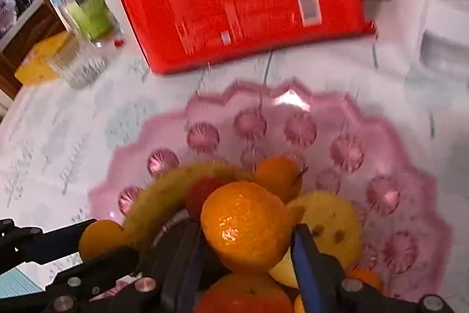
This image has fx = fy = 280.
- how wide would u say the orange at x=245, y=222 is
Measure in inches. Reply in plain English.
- The span of the orange at x=245, y=222 from edge to edge is 1.3 in.
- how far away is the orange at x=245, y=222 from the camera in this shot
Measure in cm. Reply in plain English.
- The camera is separated from the orange at x=245, y=222 by 10.4 cm.
